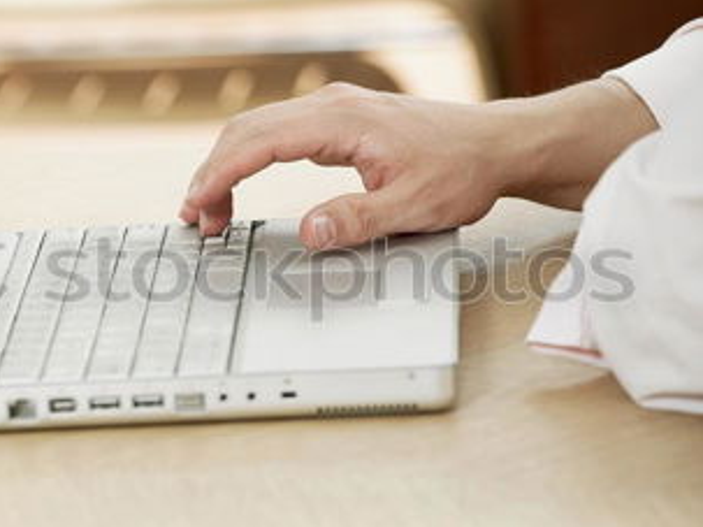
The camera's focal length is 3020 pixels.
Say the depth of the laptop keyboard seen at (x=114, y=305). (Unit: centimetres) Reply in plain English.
From the lens, the laptop keyboard seen at (x=114, y=305) is about 122 centimetres away.
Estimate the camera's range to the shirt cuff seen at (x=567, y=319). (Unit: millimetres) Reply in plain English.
The shirt cuff seen at (x=567, y=319) appears at a camera distance of 1194 millimetres.
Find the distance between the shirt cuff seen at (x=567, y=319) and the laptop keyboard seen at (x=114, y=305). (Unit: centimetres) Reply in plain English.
The estimated distance from the laptop keyboard seen at (x=114, y=305) to the shirt cuff seen at (x=567, y=319) is 18 centimetres.
